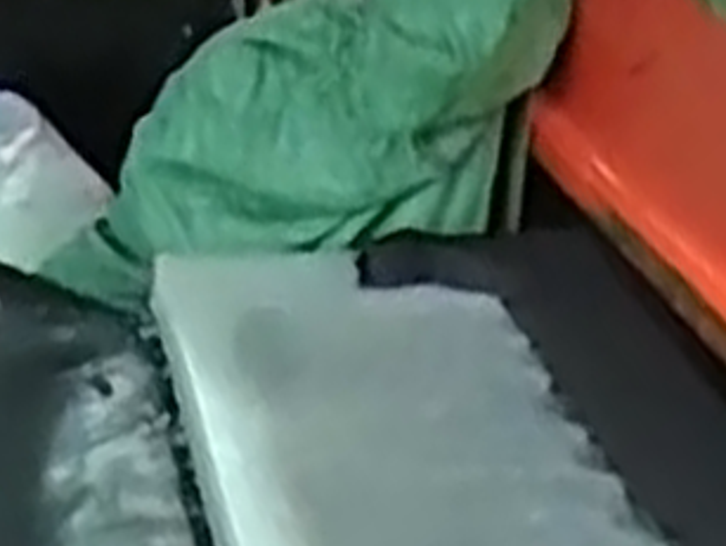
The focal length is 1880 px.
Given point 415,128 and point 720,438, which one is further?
point 415,128

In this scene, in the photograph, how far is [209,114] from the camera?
49.02 inches

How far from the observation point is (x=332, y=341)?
1120 mm

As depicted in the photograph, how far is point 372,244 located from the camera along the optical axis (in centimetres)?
122.6

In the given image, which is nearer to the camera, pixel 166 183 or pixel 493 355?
pixel 493 355

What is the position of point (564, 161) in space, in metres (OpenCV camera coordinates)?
(0.136, -0.075, 1.275)

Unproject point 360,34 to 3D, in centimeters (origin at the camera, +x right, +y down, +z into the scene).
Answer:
(-0.1, -15.2, 119.2)

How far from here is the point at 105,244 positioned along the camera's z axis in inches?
53.88

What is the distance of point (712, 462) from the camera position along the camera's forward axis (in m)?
0.930

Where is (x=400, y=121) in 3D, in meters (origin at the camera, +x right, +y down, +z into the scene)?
(0.024, -0.097, 1.209)

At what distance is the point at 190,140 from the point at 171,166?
0.025 metres

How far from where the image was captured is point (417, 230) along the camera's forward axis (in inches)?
48.63

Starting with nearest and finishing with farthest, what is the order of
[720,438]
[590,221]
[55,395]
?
[720,438], [55,395], [590,221]

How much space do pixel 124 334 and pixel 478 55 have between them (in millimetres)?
287

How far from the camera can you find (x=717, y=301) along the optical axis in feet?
3.347

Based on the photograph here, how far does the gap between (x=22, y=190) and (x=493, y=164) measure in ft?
2.814

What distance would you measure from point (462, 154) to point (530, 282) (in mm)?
111

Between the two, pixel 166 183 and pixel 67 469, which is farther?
pixel 166 183

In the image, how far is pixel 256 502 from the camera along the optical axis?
3.124 feet

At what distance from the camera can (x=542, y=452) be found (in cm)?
97.6

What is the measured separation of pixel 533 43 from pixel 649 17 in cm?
9.2

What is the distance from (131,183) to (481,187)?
243 mm

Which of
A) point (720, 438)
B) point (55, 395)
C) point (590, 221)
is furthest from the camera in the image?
point (590, 221)
